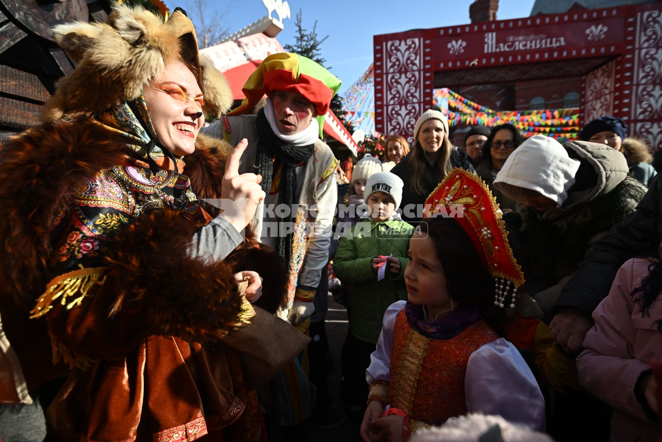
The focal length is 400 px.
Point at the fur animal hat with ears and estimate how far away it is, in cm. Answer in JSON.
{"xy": [128, 61], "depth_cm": 79.6}
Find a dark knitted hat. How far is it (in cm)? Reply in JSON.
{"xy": [604, 127], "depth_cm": 185.8}
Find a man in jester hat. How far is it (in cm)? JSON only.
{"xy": [290, 175], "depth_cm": 133.6}
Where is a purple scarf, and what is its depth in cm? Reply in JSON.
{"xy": [443, 323], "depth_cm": 87.7}
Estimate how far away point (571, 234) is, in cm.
114.7
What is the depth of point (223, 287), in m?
0.732
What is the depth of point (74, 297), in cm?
68.3
